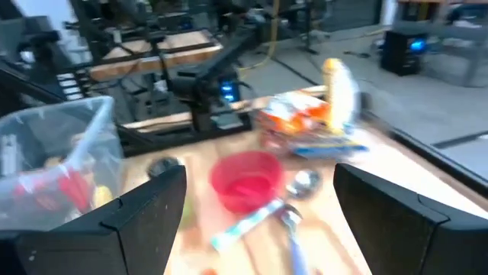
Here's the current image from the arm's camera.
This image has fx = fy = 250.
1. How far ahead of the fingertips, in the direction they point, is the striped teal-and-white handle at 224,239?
17.1 cm ahead.
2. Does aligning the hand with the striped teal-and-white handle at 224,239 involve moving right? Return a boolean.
false
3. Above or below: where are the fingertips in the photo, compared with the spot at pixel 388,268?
In the photo, the fingertips are above the spot at pixel 388,268.
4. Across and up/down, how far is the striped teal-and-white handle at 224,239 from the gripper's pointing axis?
Shift 3.6 cm to the left and 19.5 cm down.
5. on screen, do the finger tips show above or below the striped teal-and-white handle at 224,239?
The finger tips appear above the striped teal-and-white handle at 224,239 in the picture.
